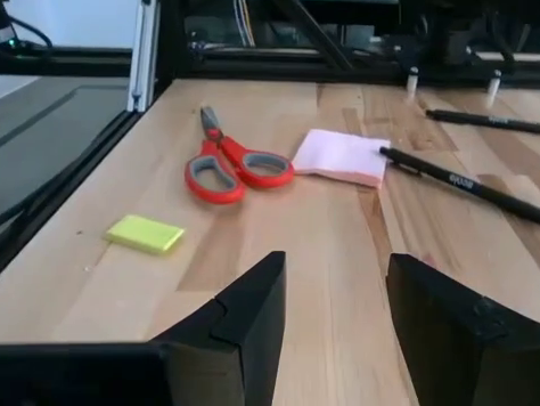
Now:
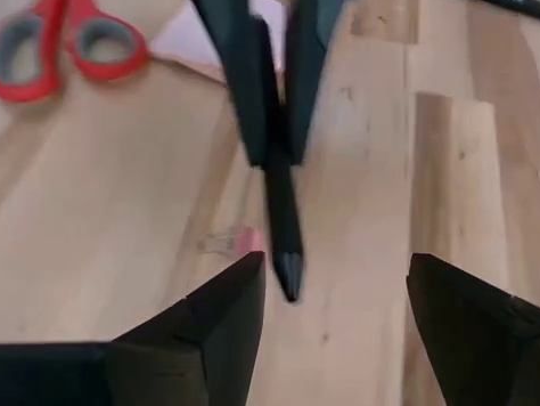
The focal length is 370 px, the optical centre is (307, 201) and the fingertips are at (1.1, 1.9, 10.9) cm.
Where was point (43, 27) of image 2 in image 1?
[216, 161]
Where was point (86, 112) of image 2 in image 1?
[263, 210]
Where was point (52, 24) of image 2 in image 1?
[220, 159]
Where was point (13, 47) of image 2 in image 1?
[196, 175]
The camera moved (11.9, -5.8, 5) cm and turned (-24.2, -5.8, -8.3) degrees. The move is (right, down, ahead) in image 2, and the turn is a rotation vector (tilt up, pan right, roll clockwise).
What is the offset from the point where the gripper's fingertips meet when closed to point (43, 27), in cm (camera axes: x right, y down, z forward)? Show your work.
In image 1: (216, 161)
Lens distortion: small
Without the rotation = (216, 161) rotated by (24.2, 5.8, 8.3) degrees = (264, -25)
Shift in x = 264 - 43 = 221 px
Pixels from centre = 264 - 307 = -43 px
Depth = (focal length * move right - pixels from centre * move ahead) / shift = (370 * 11.9 - (-43) * 5) / 221 = (4403 - (-215)) / 221 = 4618 / 221 = 20.9 cm
Right of the camera: about -15.1 cm
Down from the camera: about -10.0 cm
From the fingertips = (right, down, depth) - fingertips = (-15.1, -10.0, 20.9) - (1.1, 1.9, 10.9) = (-16.2, -11.9, 10.0) cm
If I closed now, would that point be between the fingertips? no
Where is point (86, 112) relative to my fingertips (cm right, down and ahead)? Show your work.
In image 1: (263, 210)
Lens distortion: small
Without the rotation = (263, 210) rotated by (24.2, 5.8, 8.3) degrees = (310, 42)
Shift in x = 310 - 86 = 224 px
Pixels from centre = 310 - 307 = 3 px
Depth = (focal length * move right - pixels from centre * move ahead) / shift = (370 * 11.9 - 3 * 5) / 224 = (4403 - 15) / 224 = 4388 / 224 = 19.6 cm
Right of the camera = (x - centre x) * depth / focal length = (86 - 307) * 19.6 / 370 = -11.7 cm
Down from the camera = (y - centre y) * depth / focal length = (112 - 201) * 19.6 / 370 = -4.7 cm
From the fingertips = (right, down, depth) - fingertips = (-11.7, -4.7, 19.6) - (1.1, 1.9, 10.9) = (-12.8, -6.6, 8.7) cm
If I closed now, would that point be between the fingertips? no
